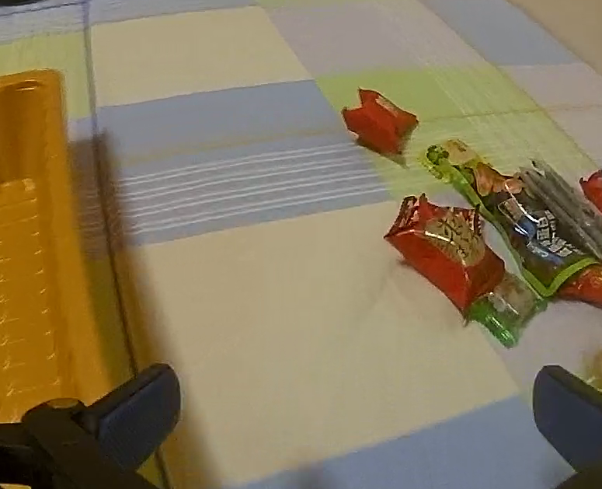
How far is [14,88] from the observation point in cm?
32.3

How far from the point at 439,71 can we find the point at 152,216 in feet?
0.930

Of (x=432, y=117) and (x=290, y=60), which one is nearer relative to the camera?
(x=432, y=117)

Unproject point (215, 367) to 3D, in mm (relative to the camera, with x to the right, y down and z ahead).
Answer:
(-42, 59, 274)

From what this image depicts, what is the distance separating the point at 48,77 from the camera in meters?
0.329

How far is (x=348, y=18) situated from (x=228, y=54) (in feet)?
0.449

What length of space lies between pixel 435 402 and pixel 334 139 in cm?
20.5

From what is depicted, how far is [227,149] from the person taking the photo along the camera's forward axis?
387 millimetres

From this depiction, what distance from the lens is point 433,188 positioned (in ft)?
1.219

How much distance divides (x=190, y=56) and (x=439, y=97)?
0.691ft

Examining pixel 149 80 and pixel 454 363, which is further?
pixel 149 80

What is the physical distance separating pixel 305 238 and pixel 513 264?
0.125 meters

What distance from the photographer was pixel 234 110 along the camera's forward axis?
417 millimetres

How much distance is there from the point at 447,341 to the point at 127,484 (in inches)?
9.40

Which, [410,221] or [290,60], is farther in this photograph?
[290,60]

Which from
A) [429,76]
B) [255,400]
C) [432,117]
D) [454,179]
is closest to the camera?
[255,400]

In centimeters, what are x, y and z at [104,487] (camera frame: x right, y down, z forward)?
(-2.8, 3.4, 7.3)

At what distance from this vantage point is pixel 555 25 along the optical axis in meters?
0.557

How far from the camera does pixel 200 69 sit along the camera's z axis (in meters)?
0.456

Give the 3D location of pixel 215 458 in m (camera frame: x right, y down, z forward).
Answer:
(-0.039, 0.094, 0.242)

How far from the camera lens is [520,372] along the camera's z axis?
27.9cm

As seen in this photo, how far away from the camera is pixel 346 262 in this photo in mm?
324

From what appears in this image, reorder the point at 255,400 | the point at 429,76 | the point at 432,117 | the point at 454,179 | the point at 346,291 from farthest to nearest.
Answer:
the point at 429,76, the point at 432,117, the point at 454,179, the point at 346,291, the point at 255,400
